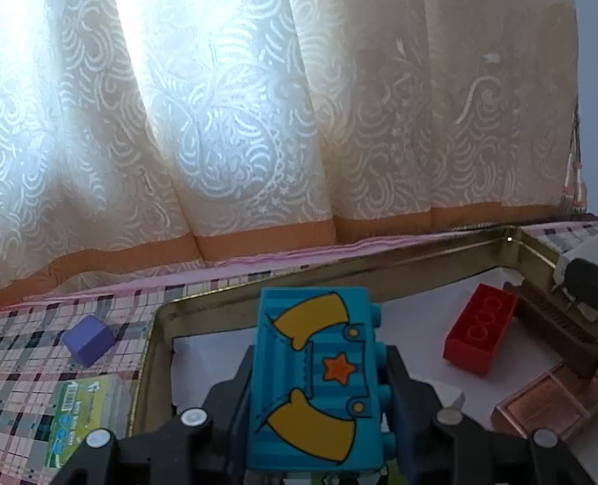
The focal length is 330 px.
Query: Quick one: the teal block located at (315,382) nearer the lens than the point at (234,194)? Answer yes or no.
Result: Yes.
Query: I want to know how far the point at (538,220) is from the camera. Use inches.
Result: 13.2
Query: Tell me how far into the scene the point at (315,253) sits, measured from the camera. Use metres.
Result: 0.326
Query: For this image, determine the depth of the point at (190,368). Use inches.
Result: 7.8
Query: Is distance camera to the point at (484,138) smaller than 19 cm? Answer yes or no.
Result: No.
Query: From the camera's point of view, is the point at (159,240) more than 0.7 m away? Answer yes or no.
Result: No.
